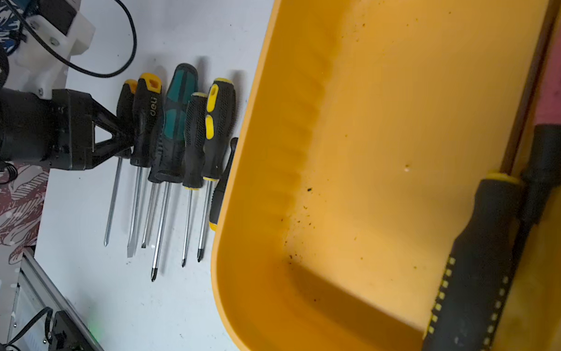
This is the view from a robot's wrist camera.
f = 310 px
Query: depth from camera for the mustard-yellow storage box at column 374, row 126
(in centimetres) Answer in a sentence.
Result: The camera is 20.8 cm from the mustard-yellow storage box at column 374, row 126.
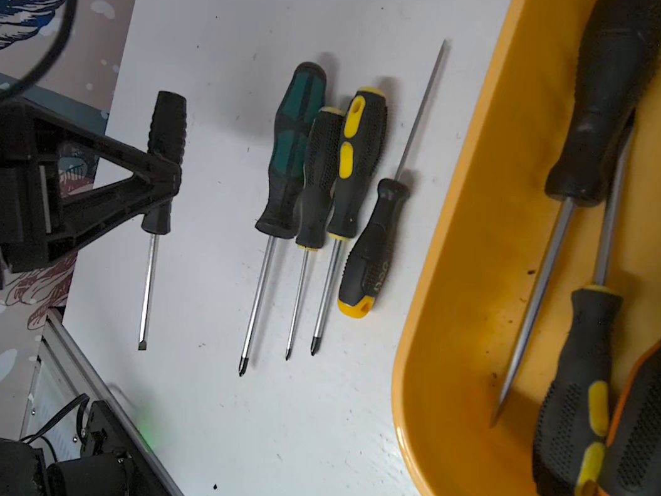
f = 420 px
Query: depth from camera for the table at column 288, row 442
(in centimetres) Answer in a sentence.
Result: The camera is 27.5 cm from the table at column 288, row 442.
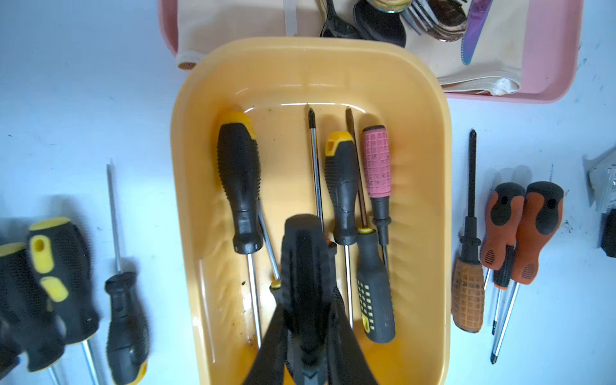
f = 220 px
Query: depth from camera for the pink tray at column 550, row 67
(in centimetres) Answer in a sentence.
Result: The camera is 21.9 cm from the pink tray at column 550, row 67.
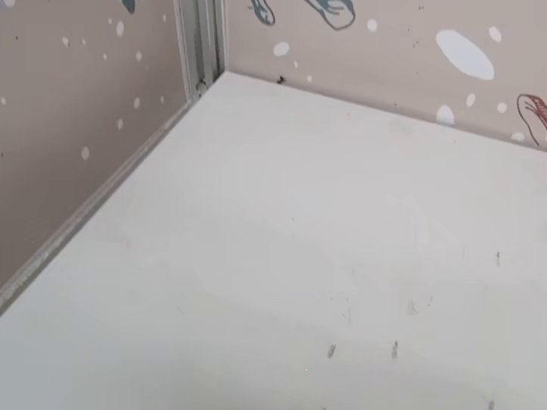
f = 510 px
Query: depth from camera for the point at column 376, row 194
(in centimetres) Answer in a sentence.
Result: The camera is 41.4 cm from the point at column 376, row 194.
